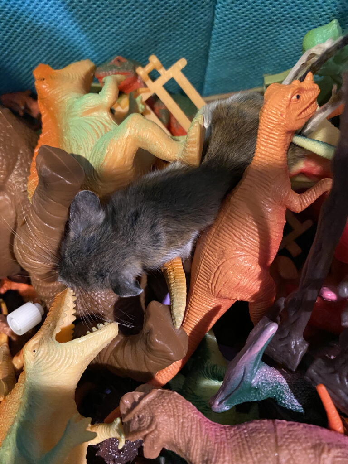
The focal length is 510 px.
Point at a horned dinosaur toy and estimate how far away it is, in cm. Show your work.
Position in the image: (250, 221)
Edge pixels: (162, 384), (311, 73)
Apparent size = sqrt((311 - 162)^2 + (384 - 73)^2) = 345 px
Physical size: about 11.0 cm
Depth = focal length * physical size / apparent size = 510 * 11.0 / 345 = 16.3 cm
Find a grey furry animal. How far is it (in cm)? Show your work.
Position in the image: (158, 207)
Edge pixels: (70, 285), (263, 99)
Apparent size = sqrt((263 - 70)^2 + (285 - 99)^2) = 268 px
Physical size: about 9.2 cm
Depth = focal length * physical size / apparent size = 510 * 9.2 / 268 = 17.5 cm
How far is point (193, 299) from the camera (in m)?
0.17
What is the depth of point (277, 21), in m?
0.20
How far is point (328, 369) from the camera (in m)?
0.14
